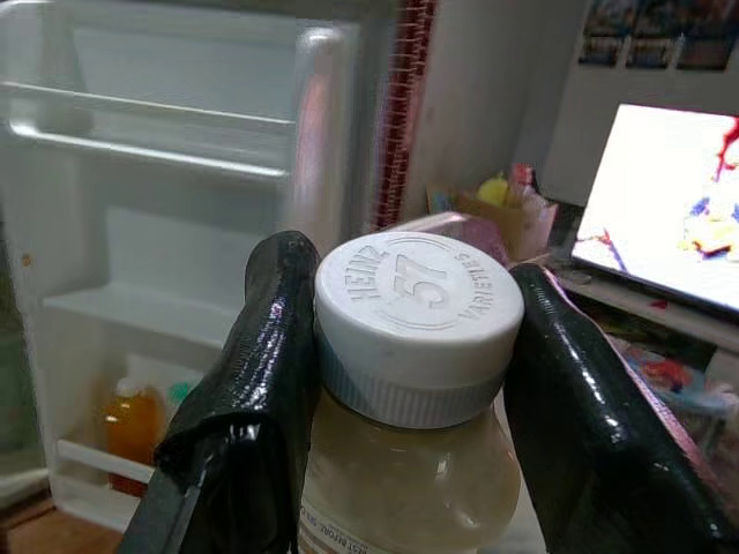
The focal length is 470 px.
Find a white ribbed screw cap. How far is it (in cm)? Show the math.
Location: (419, 312)
Opposite edges: (321, 330), (516, 330)
Span in pixels = 516 - 321 = 195 px
True span ~ 3.2 cm
Depth = focal length * true span / span in pixels = 470 * 3.2 / 195 = 7.7 cm
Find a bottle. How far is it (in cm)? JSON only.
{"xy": [411, 473], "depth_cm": 8.3}
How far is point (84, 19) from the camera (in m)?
0.511
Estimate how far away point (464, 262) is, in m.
0.089
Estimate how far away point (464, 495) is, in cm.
8.6
